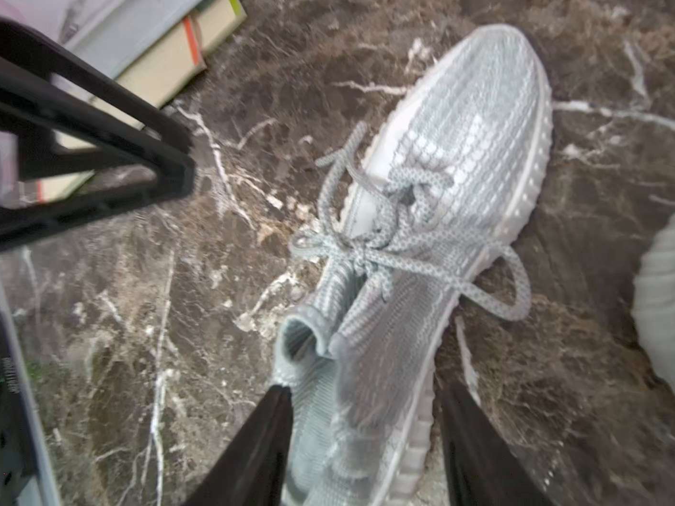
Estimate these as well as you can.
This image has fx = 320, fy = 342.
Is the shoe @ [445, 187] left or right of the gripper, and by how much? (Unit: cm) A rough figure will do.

For the shoe @ [445, 187]: 4 centimeters right.

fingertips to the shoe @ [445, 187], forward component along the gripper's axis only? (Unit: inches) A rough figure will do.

Roughly 3 inches ahead of the tips.

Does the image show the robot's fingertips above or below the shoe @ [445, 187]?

In the image, the robot's fingertips are below the shoe @ [445, 187].

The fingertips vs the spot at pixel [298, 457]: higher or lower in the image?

The fingertips are higher in the image.

